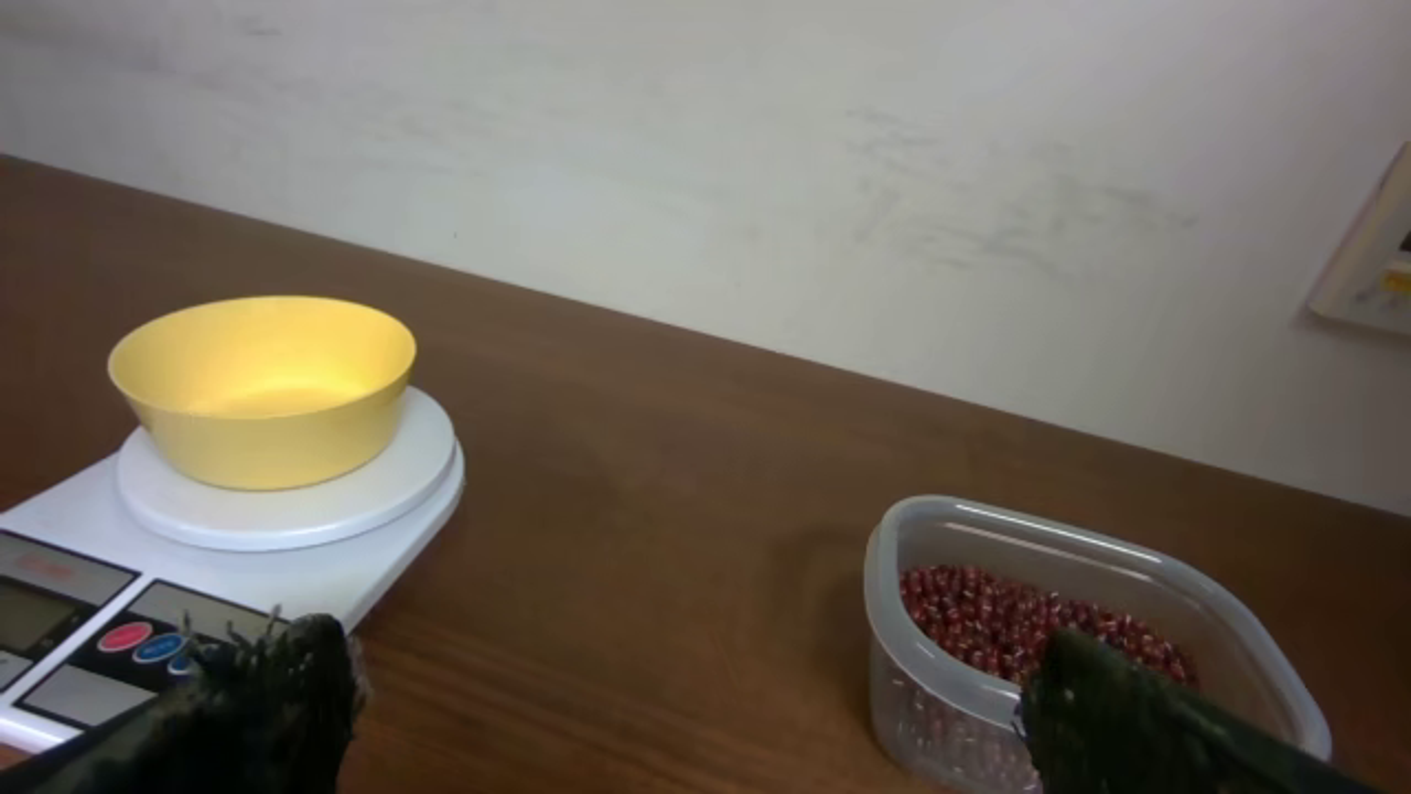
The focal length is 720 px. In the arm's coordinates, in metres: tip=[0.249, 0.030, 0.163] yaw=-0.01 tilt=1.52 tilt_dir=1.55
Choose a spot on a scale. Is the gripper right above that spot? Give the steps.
Scale: at (378, 497)
Where the gripper would land: below the image
Gap right in the image ≈ -0.124 m
Gap up in the image ≈ 0.193 m
Image right, in the arm's axes = (cos(yaw), sin(yaw)) = (cos(-0.01), sin(-0.01)) = (1.000, -0.010)
Image up, in the arm's axes = (-sin(yaw), cos(yaw)) = (0.010, 1.000)
Move = gap right × image right + gap up × image up = -0.124 × (1.000, -0.010) + 0.193 × (0.010, 1.000) = (-0.122, 0.194) m
New position = tip + move = (0.249, 0.030) + (-0.122, 0.194) = (0.127, 0.224) m
Length of the move = √((-0.122)² + 0.194²) = 0.229 m
Lined up (within 0.02 m)? 0.229 ≥ 0.02, so no
